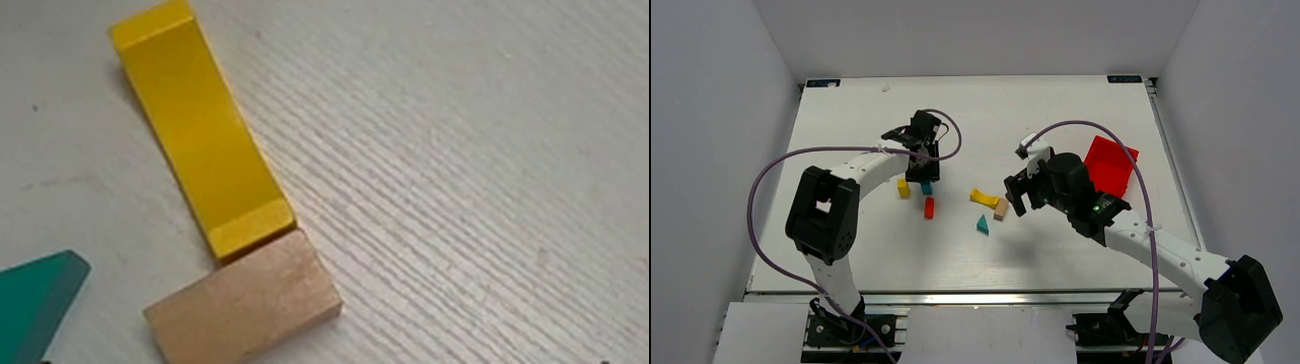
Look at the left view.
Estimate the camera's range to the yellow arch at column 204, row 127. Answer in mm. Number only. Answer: 284
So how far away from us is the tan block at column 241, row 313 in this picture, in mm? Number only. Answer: 266
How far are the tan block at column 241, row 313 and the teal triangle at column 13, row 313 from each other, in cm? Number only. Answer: 6.2
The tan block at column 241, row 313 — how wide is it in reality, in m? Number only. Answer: 0.027
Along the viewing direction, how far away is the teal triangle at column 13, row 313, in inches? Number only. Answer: 10.3
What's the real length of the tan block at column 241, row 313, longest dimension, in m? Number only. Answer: 0.050
